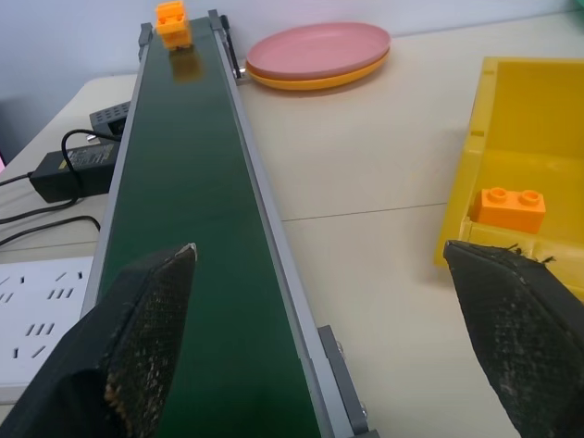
Measured in 3D, the distance from the spot at 269,366 to the spot at 575,230 is 0.23 m.
A string stretched from the spot at 49,220 to the spot at 137,96 would measure 0.16 m.
Of the spot at 545,184 and the spot at 145,294, the camera is closer to the spot at 145,294.
Looking through the camera, the spot at 269,366 is about 0.14 m away.
The estimated depth of the spot at 137,96 from the camera is 0.39 m.
